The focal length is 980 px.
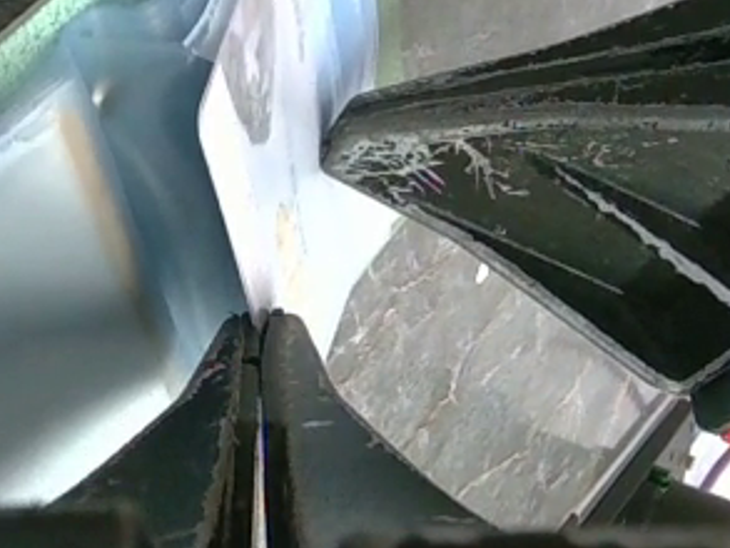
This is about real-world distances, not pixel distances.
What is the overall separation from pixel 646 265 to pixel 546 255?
18mm

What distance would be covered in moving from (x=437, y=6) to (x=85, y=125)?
0.111m

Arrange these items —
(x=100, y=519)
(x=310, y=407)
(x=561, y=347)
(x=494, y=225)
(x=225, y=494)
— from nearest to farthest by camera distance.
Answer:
(x=100, y=519)
(x=225, y=494)
(x=310, y=407)
(x=494, y=225)
(x=561, y=347)

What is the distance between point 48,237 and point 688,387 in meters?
0.120

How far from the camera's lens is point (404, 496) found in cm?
8.4

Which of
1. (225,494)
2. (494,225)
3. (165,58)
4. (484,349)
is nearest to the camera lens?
(225,494)

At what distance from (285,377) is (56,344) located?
4.0 centimetres

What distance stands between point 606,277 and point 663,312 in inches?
0.49

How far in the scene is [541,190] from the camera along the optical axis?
17.5 centimetres

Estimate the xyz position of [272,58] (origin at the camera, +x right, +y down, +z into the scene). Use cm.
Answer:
(-1.4, -3.3, 14.7)

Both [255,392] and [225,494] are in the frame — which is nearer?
[225,494]

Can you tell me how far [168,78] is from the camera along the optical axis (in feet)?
0.421

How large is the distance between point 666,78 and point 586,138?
1.6 cm

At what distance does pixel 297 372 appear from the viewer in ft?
0.394

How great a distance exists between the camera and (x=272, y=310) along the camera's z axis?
150 millimetres

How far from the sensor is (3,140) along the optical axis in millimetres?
122

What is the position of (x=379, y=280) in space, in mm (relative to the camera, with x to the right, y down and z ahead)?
(3, 1, 231)

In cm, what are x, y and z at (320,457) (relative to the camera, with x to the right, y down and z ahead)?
(-0.4, 1.7, 9.3)

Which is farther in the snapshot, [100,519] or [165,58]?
[165,58]

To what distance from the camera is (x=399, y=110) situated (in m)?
0.171

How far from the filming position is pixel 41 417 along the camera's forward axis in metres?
0.139

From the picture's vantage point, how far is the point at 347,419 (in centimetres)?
10.4
